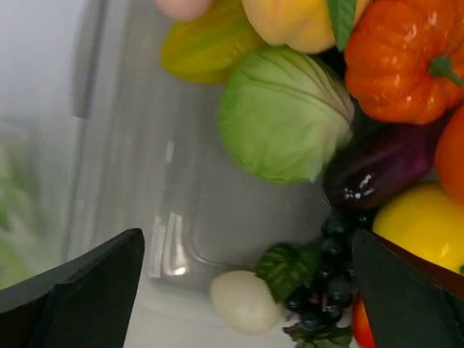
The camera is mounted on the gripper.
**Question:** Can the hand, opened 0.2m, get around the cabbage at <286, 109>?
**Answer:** Yes

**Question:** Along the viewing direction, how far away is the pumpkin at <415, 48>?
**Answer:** About 0.197m

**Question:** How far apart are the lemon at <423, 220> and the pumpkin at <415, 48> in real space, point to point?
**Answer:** About 0.106m

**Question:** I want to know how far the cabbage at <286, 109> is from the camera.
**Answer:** About 0.235m

